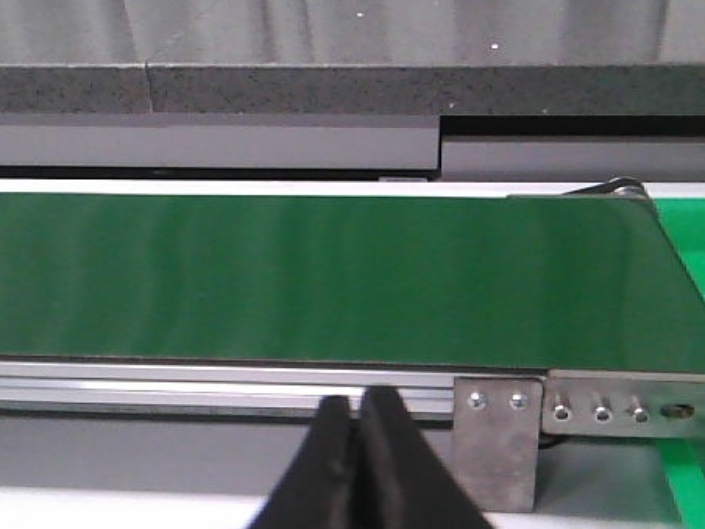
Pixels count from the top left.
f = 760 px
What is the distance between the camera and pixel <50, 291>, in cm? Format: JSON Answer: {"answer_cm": 35.2}
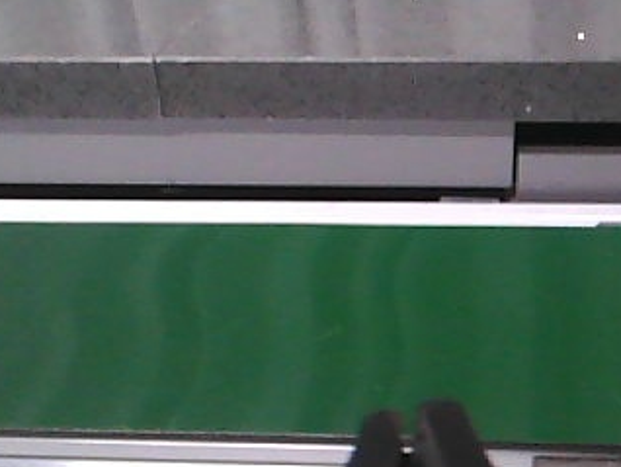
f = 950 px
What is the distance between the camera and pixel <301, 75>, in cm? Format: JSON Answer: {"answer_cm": 57.6}
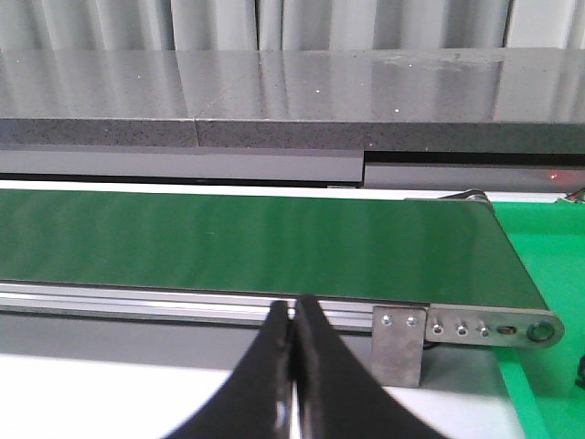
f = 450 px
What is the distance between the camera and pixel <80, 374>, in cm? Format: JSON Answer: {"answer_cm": 33.6}
